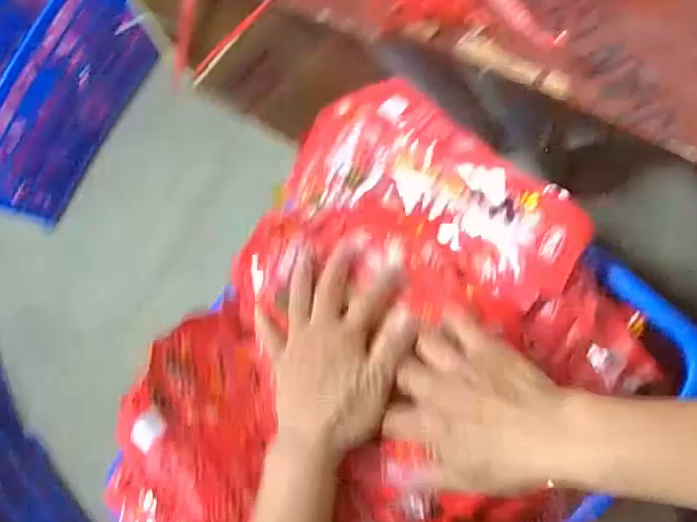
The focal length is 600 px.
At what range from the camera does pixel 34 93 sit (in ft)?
3.846

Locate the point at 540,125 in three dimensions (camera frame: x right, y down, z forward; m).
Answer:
(0.243, -0.175, 0.724)

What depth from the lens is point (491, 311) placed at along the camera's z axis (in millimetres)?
428

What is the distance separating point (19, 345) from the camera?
1369 mm

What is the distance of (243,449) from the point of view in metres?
0.428

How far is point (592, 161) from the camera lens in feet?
2.440

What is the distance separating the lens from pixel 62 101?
48.10 inches

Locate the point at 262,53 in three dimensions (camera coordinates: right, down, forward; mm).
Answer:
(-132, -289, 810)

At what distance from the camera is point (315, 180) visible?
52.7 centimetres

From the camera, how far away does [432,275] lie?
17.53 inches

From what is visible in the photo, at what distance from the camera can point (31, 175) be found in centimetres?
126.6

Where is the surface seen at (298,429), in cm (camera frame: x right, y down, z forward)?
(-3.5, 10.6, 37.1)
